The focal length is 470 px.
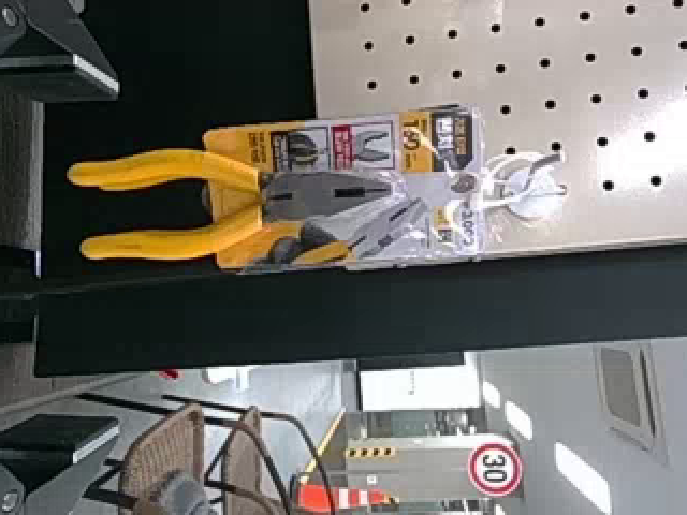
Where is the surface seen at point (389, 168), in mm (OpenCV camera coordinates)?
(22, -43, 225)

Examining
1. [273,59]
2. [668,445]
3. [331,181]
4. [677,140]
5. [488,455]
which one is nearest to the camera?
[331,181]

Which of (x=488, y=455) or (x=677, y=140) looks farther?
(x=488, y=455)

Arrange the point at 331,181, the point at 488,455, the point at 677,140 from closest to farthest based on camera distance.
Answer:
the point at 331,181, the point at 677,140, the point at 488,455

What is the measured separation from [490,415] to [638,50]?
11.155 ft

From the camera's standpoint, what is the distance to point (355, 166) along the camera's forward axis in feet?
0.741

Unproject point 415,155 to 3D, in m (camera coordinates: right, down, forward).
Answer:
(0.034, -0.049, 0.223)

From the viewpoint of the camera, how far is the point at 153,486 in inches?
57.45

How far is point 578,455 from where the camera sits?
317.9cm

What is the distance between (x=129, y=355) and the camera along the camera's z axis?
378 millimetres

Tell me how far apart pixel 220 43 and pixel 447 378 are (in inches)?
131.38

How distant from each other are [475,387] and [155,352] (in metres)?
3.313

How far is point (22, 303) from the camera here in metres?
0.382

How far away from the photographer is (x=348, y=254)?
0.762 ft

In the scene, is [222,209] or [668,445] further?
[668,445]

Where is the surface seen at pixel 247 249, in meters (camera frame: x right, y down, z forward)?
(-0.048, -0.004, 0.234)

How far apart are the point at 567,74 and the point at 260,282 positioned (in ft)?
0.859

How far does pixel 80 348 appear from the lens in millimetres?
386

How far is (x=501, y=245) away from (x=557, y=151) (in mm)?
75

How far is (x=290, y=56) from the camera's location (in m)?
0.369

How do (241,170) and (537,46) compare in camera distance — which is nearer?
(241,170)

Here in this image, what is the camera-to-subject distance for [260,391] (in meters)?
2.645

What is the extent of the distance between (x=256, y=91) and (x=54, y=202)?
8.00 inches
